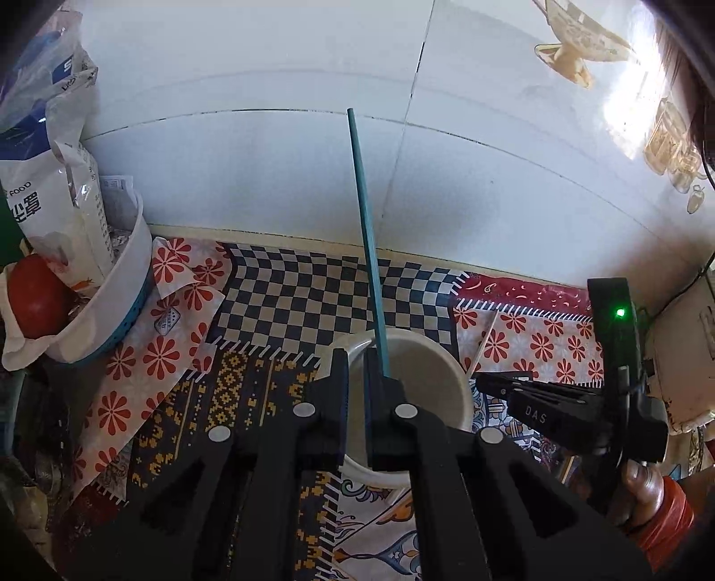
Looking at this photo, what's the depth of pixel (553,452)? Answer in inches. 7.7
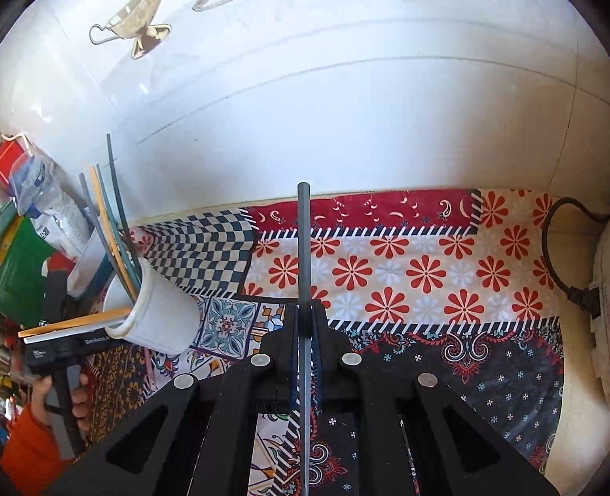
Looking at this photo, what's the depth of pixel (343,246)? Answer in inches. 10.1
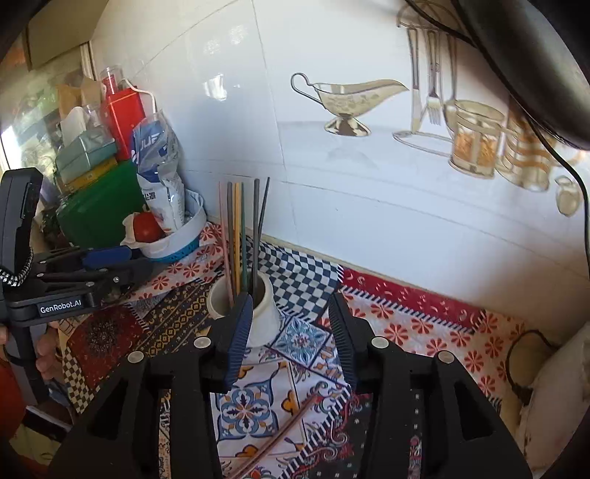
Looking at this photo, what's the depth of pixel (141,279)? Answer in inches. 6.4
